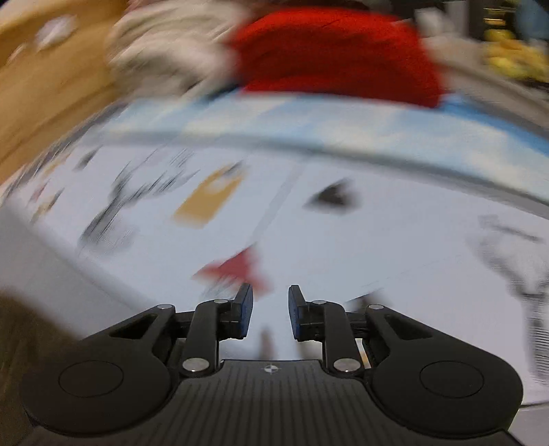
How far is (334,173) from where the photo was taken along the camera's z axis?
40.9cm

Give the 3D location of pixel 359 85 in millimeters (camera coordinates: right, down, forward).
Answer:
(233, -395, 594)

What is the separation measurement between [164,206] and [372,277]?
0.319 meters

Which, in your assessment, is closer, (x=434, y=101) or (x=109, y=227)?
(x=109, y=227)

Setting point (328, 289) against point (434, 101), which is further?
point (434, 101)

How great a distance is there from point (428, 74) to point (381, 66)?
134 millimetres

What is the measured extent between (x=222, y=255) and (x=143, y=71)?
0.919 m

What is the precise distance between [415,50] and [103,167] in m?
0.844

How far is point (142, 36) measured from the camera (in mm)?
713

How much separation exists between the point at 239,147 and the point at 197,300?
0.330m

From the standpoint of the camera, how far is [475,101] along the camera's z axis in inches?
27.06

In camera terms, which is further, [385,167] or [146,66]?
[146,66]

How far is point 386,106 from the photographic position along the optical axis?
1.904 feet

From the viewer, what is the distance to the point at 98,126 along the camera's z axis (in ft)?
2.547

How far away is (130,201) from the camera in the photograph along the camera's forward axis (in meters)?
0.407

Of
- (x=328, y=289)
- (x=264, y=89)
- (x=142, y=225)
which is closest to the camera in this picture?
(x=328, y=289)

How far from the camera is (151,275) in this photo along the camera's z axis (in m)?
0.294

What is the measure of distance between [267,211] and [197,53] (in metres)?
0.660

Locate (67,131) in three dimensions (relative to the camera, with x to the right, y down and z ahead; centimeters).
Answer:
(-87.0, -41.9, 77.3)

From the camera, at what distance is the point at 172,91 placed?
78.4 cm

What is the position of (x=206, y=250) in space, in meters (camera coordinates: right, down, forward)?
(-0.083, 0.025, 0.316)

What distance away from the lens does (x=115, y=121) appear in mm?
756

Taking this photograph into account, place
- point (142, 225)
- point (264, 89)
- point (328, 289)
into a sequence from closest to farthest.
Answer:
point (328, 289) → point (142, 225) → point (264, 89)
